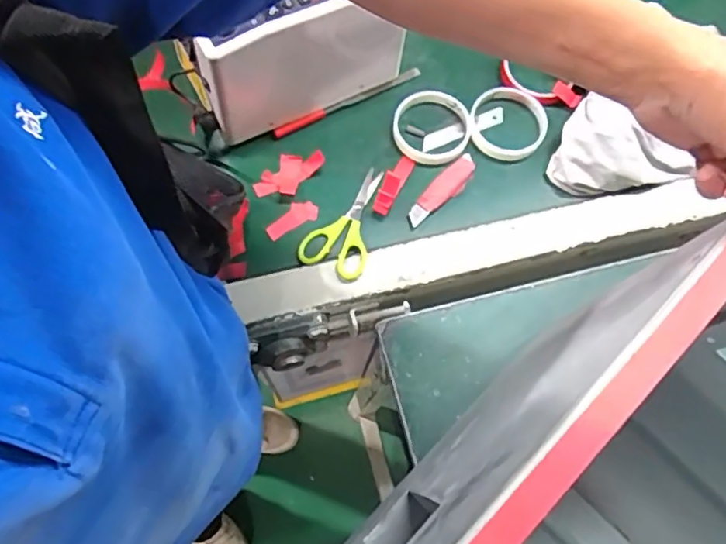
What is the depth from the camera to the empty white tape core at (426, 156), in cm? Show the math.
Edges: (392, 127), (471, 127)
True size parallel to the image plane: about 8.7 cm
Size in pixels = 471 - 392 = 79 px
Focal length: about 610 px
Distance = focal length * true size / size in pixels = 610 * 8.7 / 79 = 67.2 cm
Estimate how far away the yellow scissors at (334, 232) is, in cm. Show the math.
Edges: (383, 172), (337, 277)
True size parallel to the image plane: about 11.7 cm
Size in pixels = sqrt((383 - 337)^2 + (277 - 172)^2) = 115 px
Distance = focal length * true size / size in pixels = 610 * 11.7 / 115 = 62.1 cm
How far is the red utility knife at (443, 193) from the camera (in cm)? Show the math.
Edges: (408, 217), (474, 162)
True size parallel to the image plane: about 9.1 cm
Size in pixels = sqrt((474 - 408)^2 + (217 - 162)^2) = 86 px
Distance = focal length * true size / size in pixels = 610 * 9.1 / 86 = 64.5 cm
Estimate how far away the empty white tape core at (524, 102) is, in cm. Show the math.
Edges: (471, 122), (548, 122)
True size parallel to the image plane: about 8.5 cm
Size in pixels = 548 - 471 = 77 px
Distance = focal length * true size / size in pixels = 610 * 8.5 / 77 = 67.3 cm
